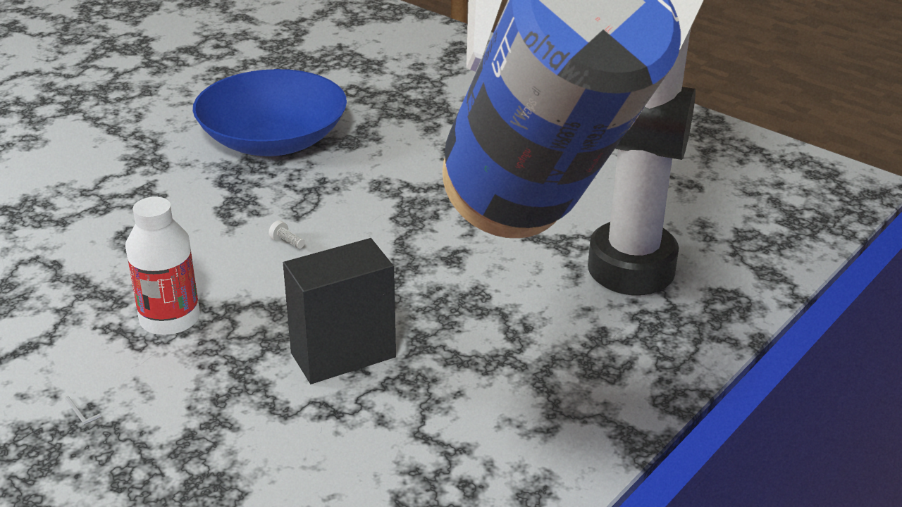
the bowl @ column 270, row 110 depth	1316 mm.
lens-to-jar @ column 553, row 106 distance	490 mm.
the hex key @ column 79, row 413 depth (from camera)	918 mm.
est. distance the box @ column 340, row 309 to the bowl @ column 270, row 110	456 mm.
